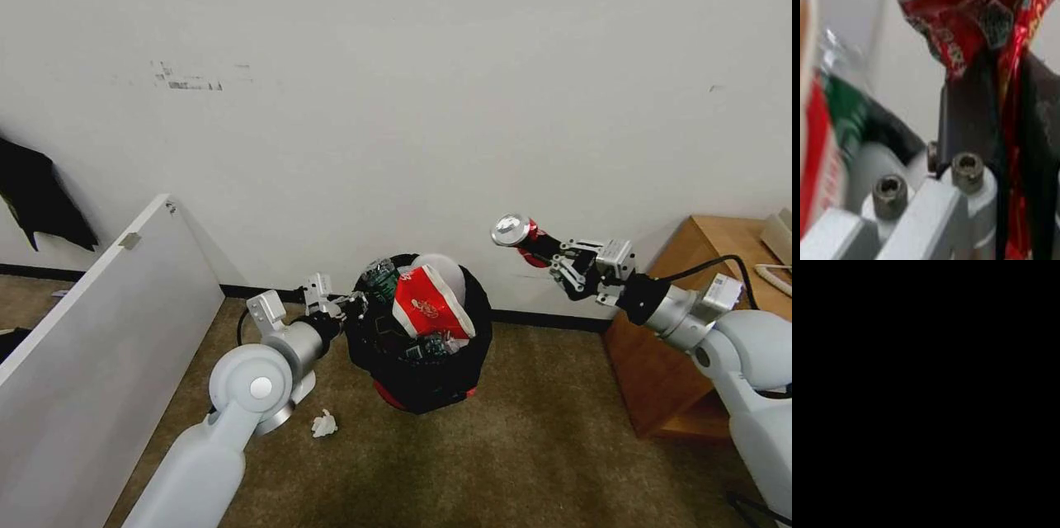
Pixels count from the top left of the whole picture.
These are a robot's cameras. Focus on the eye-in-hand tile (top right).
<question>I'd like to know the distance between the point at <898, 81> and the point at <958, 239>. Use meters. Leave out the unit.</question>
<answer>0.770</answer>
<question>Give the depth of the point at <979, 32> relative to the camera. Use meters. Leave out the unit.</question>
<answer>0.121</answer>
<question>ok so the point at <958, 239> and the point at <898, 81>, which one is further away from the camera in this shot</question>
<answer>point at <898, 81></answer>
